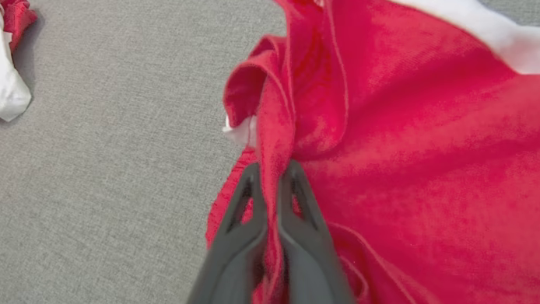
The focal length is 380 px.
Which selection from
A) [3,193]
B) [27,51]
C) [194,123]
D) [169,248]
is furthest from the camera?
[27,51]

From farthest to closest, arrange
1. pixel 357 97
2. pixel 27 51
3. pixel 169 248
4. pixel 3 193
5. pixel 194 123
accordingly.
pixel 27 51
pixel 3 193
pixel 194 123
pixel 169 248
pixel 357 97

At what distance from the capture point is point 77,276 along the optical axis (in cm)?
22.4

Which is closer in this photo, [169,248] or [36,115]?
[169,248]

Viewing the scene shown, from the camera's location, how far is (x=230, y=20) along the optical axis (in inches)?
10.61

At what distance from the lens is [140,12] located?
317 mm

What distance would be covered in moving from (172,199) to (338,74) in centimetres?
13.6

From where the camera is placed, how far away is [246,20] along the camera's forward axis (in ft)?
0.866

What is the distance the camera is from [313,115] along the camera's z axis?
12.1 centimetres

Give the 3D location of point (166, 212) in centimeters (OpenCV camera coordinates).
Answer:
(-5.8, 3.4, 21.7)

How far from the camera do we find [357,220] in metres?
0.136

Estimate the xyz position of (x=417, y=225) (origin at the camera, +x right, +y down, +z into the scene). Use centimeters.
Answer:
(5.1, 2.6, 13.4)

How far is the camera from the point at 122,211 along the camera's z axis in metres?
0.230

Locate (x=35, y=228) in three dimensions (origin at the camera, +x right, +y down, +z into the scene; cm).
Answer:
(-15.6, 5.1, 25.2)

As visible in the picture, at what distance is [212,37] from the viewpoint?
26.9 centimetres

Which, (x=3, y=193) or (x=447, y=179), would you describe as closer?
(x=447, y=179)

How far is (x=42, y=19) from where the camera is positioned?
1.238 ft

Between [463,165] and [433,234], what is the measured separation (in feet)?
0.088

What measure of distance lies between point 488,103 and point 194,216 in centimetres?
14.9

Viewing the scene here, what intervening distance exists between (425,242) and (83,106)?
25.5cm

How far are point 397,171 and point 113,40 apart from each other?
0.265 m

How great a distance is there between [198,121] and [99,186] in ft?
0.253

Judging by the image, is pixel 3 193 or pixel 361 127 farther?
pixel 3 193
